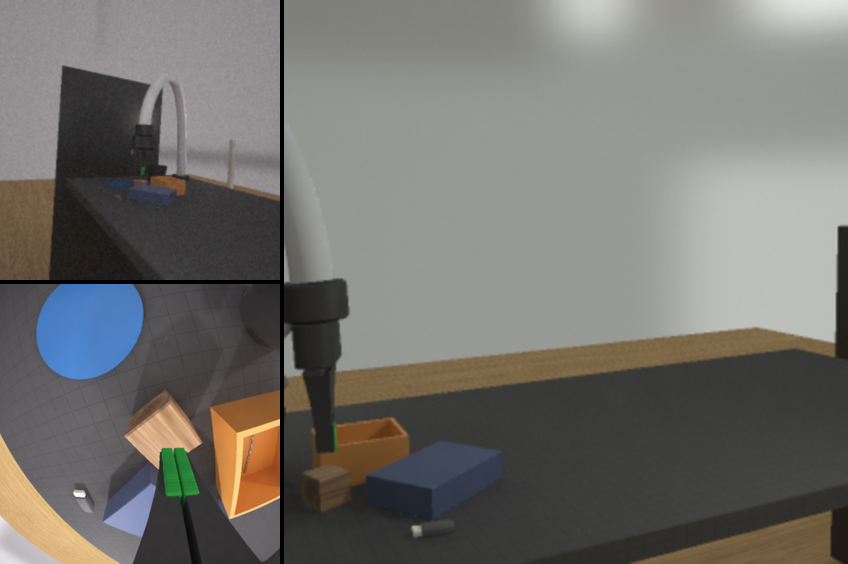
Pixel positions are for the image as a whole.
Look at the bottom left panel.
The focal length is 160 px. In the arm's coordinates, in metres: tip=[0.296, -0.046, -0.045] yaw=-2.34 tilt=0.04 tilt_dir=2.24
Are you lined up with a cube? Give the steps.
Cube: at (161, 428)
Spot straight below the gripper: (168, 443)
Offset right in the picture ≈ -0.005 m
Offset up in the picture ≈ 0.010 m
Picture right, in the arm's axes = (cos(yaw), sin(yaw)) = (cos(-2.34), sin(-2.34)) = (-0.696, -0.718)
Picture up, in the arm's axes = (-sin(yaw), cos(yaw)) = (0.718, -0.696)
Move = offset right × picture right + offset up × picture up = -0.005 × (-0.696, -0.718) + 0.010 × (0.718, -0.696) = (0.011, -0.003) m
Goal = tip + move = (0.296, -0.046) + (0.011, -0.003) = (0.307, -0.049) m
Length of the move = √(0.011² + (-0.003)²) = 0.011 m
Lined up (within 0.02 m)? 0.011 < 0.02, so yes
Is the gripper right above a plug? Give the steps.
Plug: at (83, 501)
Spot straight below the gripper: (168, 443)
Offset right in the picture ≈ -0.098 m
Offset up in the picture ≈ -0.104 m
Picture right, in the arm's axes = (cos(yaw), sin(yaw)) = (cos(-2.34), sin(-2.34)) = (-0.696, -0.718)
Picture up, in the arm's axes = (-sin(yaw), cos(yaw)) = (0.718, -0.696)
Move = offset right × picture right + offset up × picture up = -0.098 × (-0.696, -0.718) + (-0.104) × (0.718, -0.696) = (-0.006, 0.143) m
Goal = tip + move = (0.296, -0.046) + (-0.006, 0.143) = (0.290, 0.097) m
Length of the move = √((-0.006)² + 0.143²) = 0.143 m
Lined up (within 0.02 m)? 0.143 ≥ 0.02, so no
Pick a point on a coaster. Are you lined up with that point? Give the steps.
Coaster: at (88, 327)
Spot straight below the gripper: (168, 443)
Offset right in the picture ≈ -0.060 m
Offset up in the picture ≈ 0.080 m
Picture right, in the arm's axes = (cos(yaw), sin(yaw)) = (cos(-2.34), sin(-2.34)) = (-0.696, -0.718)
Picture up, in the arm's axes = (-sin(yaw), cos(yaw)) = (0.718, -0.696)
Move = offset right × picture right + offset up × picture up = -0.060 × (-0.696, -0.718) + 0.080 × (0.718, -0.696) = (0.099, -0.013) m
Goal = tip + move = (0.296, -0.046) + (0.099, -0.013) = (0.395, -0.059) m
Length of the move = √(0.099² + (-0.013)²) = 0.100 m
Lined up (within 0.02 m)? 0.100 ≥ 0.02, so no
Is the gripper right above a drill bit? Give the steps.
Drill bit: at (248, 455)
Spot straight below the gripper: (168, 443)
Offset right in the picture ≈ 0.093 m
Offset up in the picture ≈ -0.038 m
Picture right, in the arm's axes = (cos(yaw), sin(yaw)) = (cos(-2.34), sin(-2.34)) = (-0.696, -0.718)
Picture up, in the arm's axes = (-sin(yaw), cos(yaw)) = (0.718, -0.696)
Move = offset right × picture right + offset up × picture up = 0.093 × (-0.696, -0.718) + (-0.038) × (0.718, -0.696) = (-0.092, -0.040) m
Goal = tip + move = (0.296, -0.046) + (-0.092, -0.040) = (0.204, -0.086) m
Length of the move = √((-0.092)² + (-0.040)²) = 0.100 m
Lined up (within 0.02 m)? 0.100 ≥ 0.02, so no
